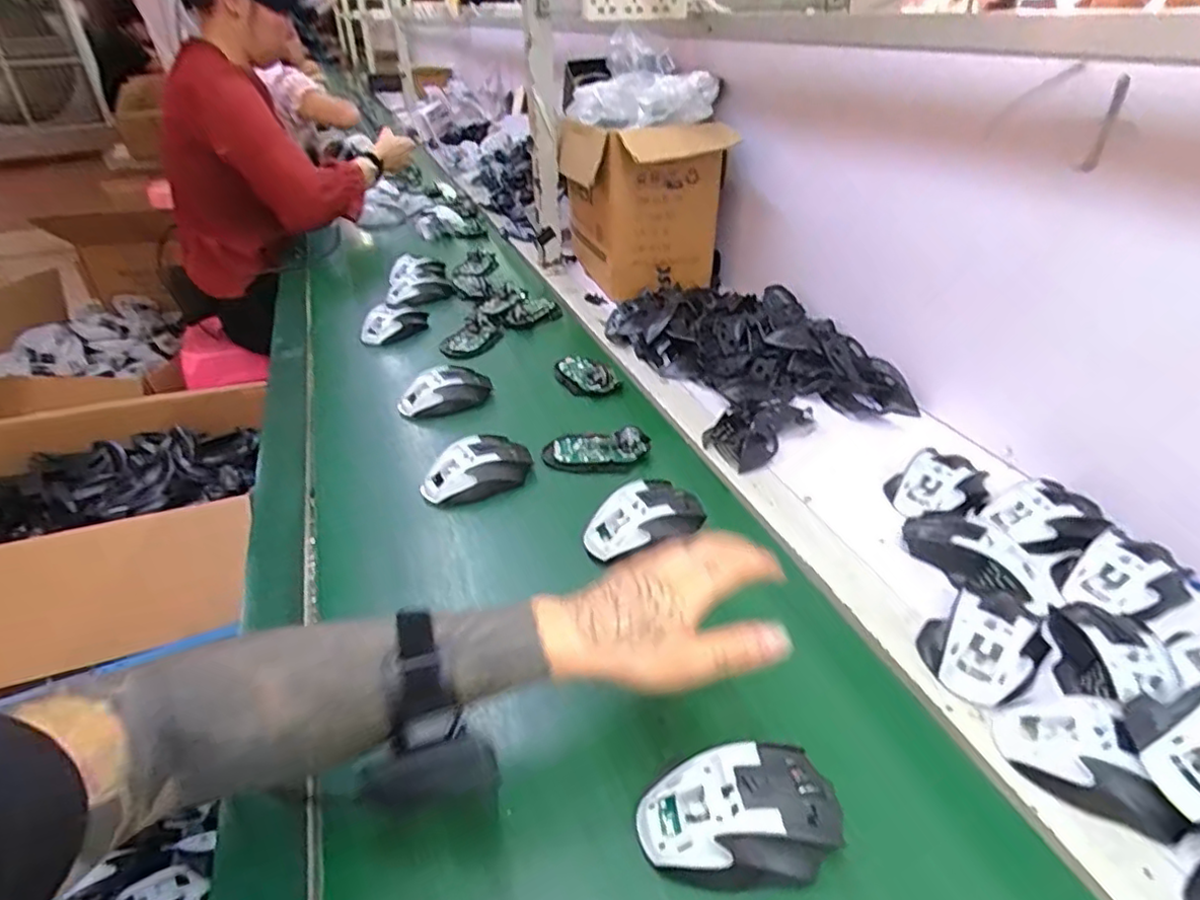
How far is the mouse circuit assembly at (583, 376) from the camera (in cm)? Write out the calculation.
Opposite edges: (555, 375), (621, 382)
Actual size ≈ 8.8 cm
Apparent size = √((621 − 555)² + (382 − 375)²) = 66 px
Focal length ≈ 660 px
Depth = focal length × actual size / apparent size = 660 × 8.8 / 66 = 88.0 cm
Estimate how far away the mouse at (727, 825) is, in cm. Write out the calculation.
Opposite edges: (635, 816), (843, 816)
Actual size ≈ 12.0 cm
Apparent size = 843 − 635 = 208 px
Depth = focal length × actual size / apparent size = 660 × 12.0 / 208 = 38.1 cm
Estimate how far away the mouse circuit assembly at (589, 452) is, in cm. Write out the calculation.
Opposite edges: (542, 459), (650, 443)
Actual size ≈ 12.1 cm
Apparent size = √((650 − 542)² + (459 − 443)²) = 109 px
Depth = focal length × actual size / apparent size = 660 × 12.1 / 109 = 73.3 cm
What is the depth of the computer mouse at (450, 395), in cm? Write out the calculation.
Opposite edges: (396, 405), (490, 380)
Actual size ≈ 12.1 cm
Apparent size = √((490 − 396)² + (405 − 380)²) = 97 px
Depth = focal length × actual size / apparent size = 660 × 12.1 / 97 = 82.3 cm
